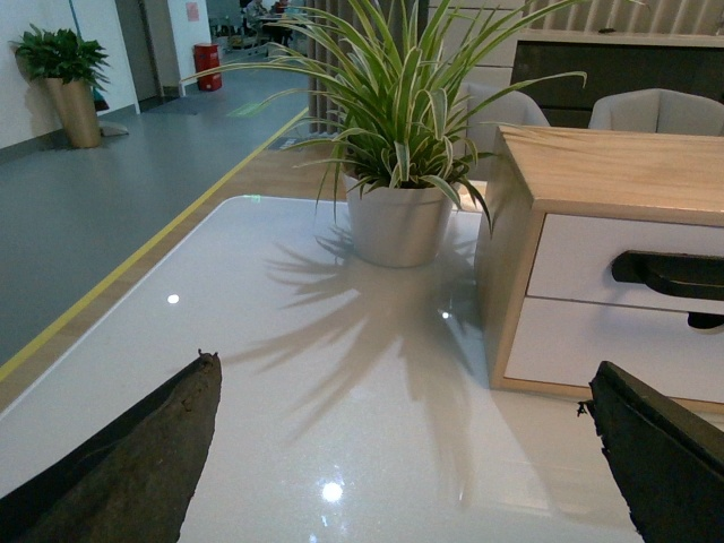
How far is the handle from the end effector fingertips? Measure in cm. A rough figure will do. 34
